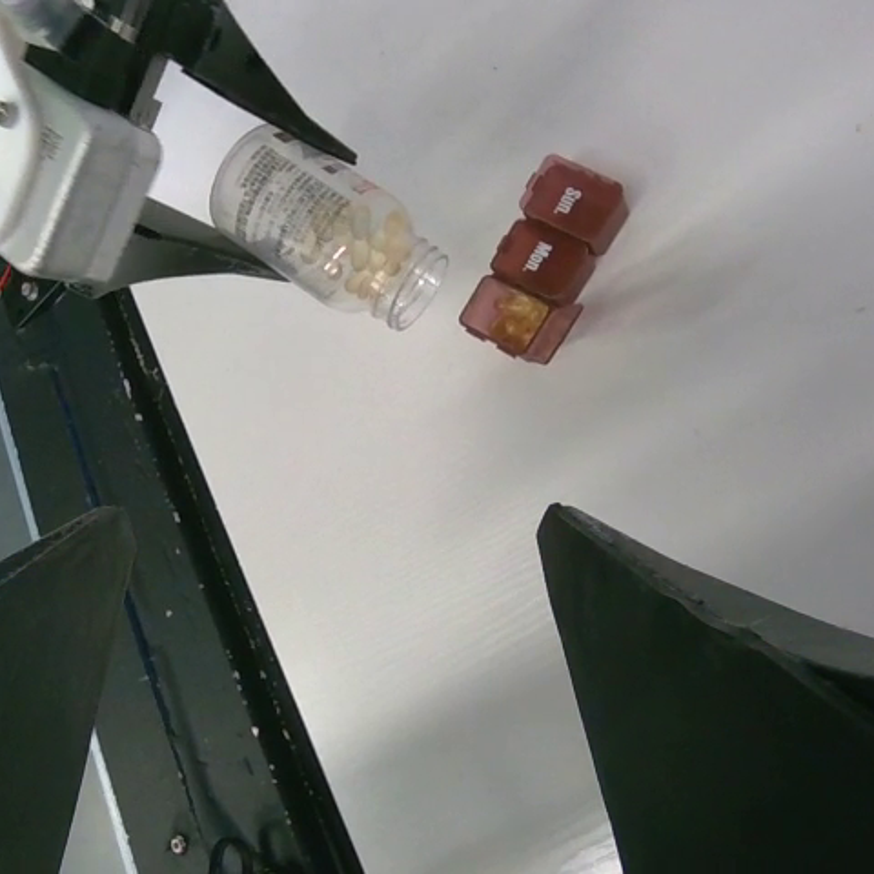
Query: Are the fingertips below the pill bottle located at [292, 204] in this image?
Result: Yes.
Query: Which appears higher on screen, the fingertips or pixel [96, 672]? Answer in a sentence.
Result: In the camera image, the fingertips appear higher than pixel [96, 672].
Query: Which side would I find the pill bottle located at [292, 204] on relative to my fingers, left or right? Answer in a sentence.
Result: That's left.
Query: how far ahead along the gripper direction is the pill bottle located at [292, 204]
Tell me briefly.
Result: About 15.9 cm.
